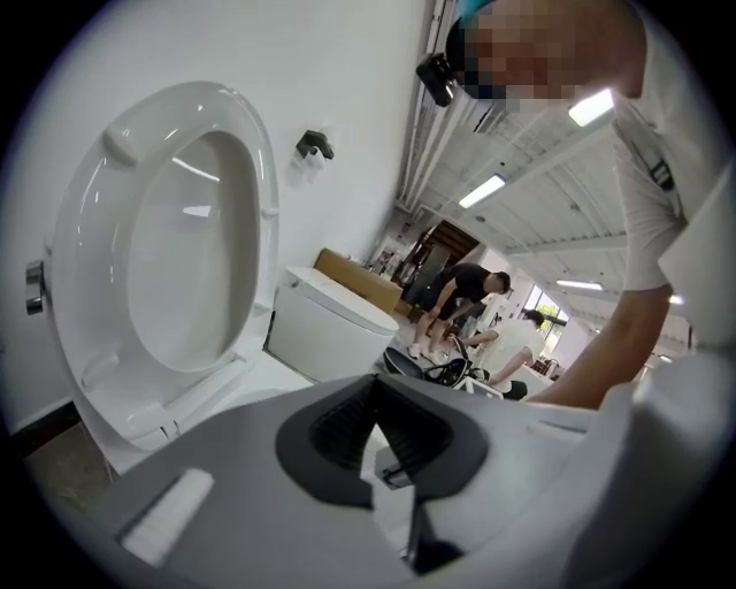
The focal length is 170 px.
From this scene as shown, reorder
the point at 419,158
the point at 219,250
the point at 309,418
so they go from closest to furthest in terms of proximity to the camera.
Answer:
1. the point at 309,418
2. the point at 219,250
3. the point at 419,158

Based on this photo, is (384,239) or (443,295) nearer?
(443,295)

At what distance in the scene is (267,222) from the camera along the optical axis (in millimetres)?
292

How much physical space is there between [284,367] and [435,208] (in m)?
4.266

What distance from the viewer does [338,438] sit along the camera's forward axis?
7.0 cm

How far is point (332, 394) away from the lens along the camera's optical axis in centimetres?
8.2

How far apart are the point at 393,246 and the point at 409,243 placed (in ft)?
1.400

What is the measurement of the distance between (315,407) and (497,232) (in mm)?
4592

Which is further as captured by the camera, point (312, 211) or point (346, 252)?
point (346, 252)

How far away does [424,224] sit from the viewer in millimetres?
4183

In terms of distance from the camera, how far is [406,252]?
4355 mm

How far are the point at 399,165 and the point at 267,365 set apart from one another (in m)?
3.064

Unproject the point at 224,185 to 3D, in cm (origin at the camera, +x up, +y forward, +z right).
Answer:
(17.0, 19.8, -22.6)

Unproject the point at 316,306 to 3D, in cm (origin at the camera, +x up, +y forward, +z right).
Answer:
(-6.1, 81.6, -25.5)

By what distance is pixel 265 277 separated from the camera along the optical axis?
12.65 inches

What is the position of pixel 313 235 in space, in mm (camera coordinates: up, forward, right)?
(427, 1192, -408)

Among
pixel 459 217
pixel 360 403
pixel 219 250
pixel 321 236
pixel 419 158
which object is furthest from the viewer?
pixel 459 217

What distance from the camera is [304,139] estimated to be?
0.569m

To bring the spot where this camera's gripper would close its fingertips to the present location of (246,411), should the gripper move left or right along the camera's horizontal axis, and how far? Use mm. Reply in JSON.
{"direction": "left", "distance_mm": 61}

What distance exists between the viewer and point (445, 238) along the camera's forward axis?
412.0 centimetres

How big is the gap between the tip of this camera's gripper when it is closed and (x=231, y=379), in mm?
301

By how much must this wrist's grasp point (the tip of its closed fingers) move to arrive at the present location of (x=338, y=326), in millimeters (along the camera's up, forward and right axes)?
(-103, 715, -158)

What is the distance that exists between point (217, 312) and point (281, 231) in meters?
0.717

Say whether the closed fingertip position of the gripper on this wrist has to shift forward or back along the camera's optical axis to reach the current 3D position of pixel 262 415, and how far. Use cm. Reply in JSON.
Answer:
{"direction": "back", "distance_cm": 5.3}

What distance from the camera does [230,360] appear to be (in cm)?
27.1

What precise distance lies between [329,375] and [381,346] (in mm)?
333

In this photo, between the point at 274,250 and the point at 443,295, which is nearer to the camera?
the point at 274,250
